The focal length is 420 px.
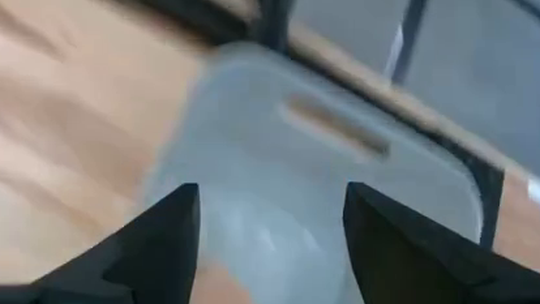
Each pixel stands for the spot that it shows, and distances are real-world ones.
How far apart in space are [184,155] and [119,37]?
7.5 cm

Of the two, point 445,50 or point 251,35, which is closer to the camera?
point 251,35

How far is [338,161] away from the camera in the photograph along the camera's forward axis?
10.24 inches

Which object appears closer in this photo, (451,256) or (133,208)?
(451,256)

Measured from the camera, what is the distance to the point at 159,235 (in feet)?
0.242

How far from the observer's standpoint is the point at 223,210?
9.01 inches

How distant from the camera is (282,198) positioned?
24.5 cm

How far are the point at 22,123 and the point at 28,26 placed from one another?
51 millimetres

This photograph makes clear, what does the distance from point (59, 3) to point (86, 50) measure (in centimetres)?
2.9

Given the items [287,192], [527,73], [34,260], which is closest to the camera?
[34,260]

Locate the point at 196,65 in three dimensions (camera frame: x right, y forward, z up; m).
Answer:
(-0.043, 0.239, 0.050)

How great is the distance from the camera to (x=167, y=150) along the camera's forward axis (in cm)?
22.2

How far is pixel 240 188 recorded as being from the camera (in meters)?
0.235

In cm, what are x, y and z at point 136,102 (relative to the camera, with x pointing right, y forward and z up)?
(-7.2, 22.0, 2.7)

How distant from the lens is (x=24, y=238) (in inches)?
7.33

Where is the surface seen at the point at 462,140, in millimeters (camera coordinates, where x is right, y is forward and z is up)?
(136, 313, 9)

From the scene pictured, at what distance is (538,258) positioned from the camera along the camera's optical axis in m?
0.323

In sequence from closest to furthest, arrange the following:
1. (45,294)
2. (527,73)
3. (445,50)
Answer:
(45,294), (445,50), (527,73)

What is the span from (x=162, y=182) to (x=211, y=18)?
95mm

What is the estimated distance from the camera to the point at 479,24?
1285 mm

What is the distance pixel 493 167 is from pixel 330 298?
16.6cm

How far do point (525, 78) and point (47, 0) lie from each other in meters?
1.420

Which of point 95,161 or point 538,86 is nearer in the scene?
point 95,161
